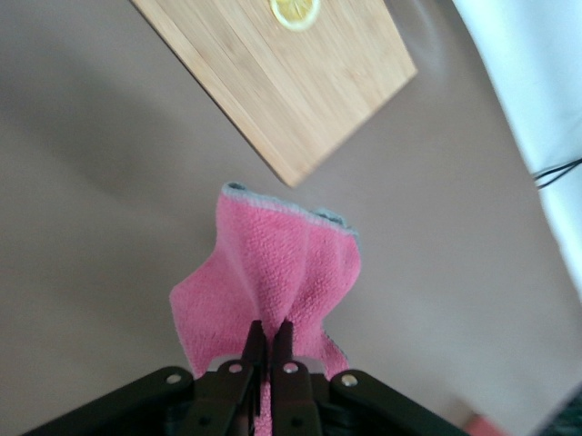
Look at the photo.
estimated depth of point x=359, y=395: 10.3 centimetres
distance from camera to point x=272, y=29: 39.6 centimetres
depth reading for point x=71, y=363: 44.7 centimetres
